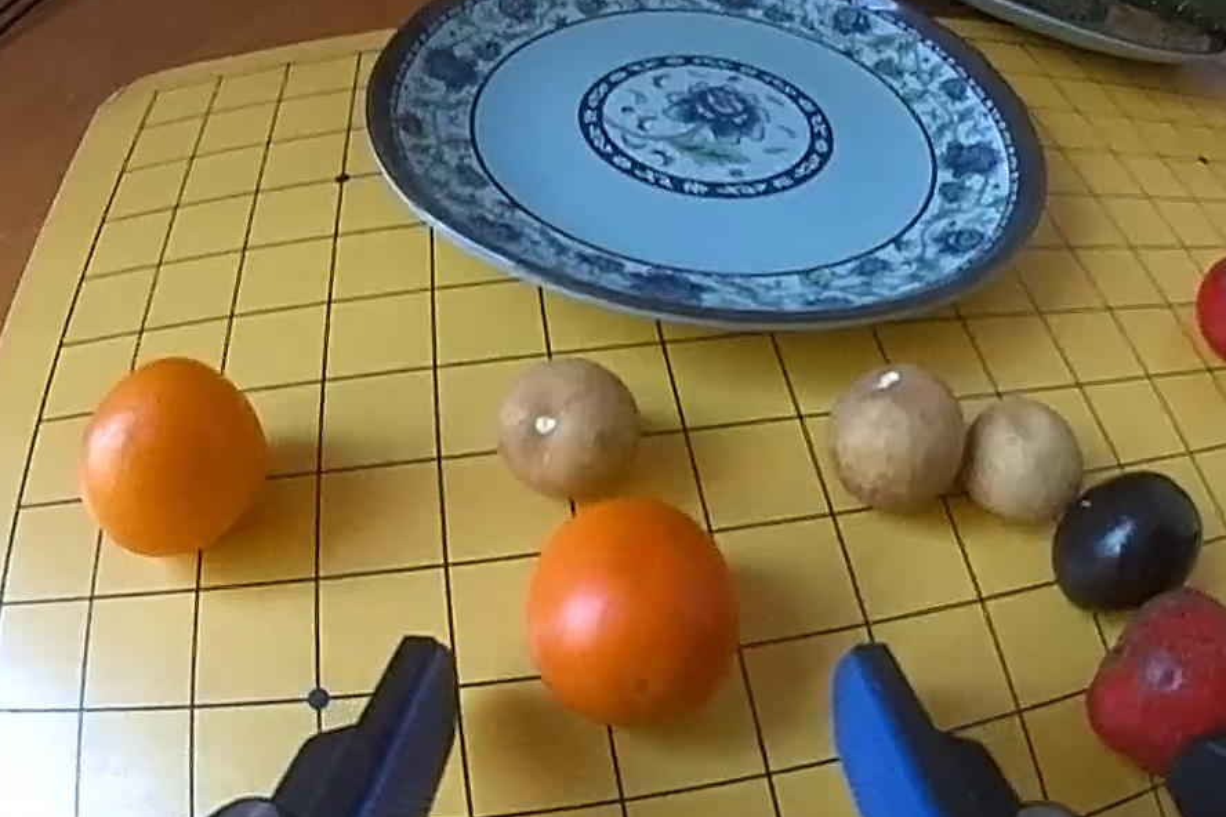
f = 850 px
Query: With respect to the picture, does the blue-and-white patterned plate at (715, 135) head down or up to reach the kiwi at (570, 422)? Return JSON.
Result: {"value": "down"}
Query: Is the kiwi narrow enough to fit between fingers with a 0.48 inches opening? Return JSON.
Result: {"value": false}
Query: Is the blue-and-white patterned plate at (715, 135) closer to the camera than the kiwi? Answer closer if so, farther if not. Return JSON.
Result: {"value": "farther"}
